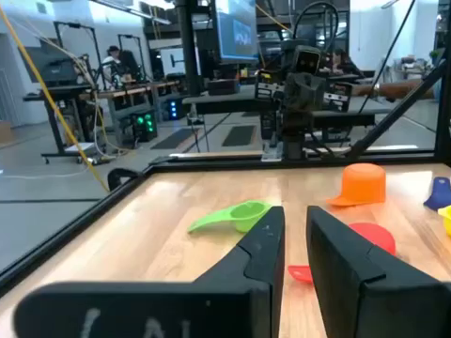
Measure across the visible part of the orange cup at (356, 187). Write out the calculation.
Actual size ≈ 7.6 cm
Edge pixels: (356, 164), (356, 205)
Size in the image = 205 - 164 = 41 px
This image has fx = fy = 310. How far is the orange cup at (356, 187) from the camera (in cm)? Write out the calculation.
Depth = focal length * actual size / size in the image = 310 * 7.6 / 41 = 57.5 cm
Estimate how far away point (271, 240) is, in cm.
7.7
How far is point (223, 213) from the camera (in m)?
0.49
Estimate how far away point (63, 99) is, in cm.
426.7
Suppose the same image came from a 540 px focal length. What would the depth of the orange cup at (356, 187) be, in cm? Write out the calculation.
Depth = focal length * actual size / size in the image = 540 * 7.6 / 41 = 100.1 cm
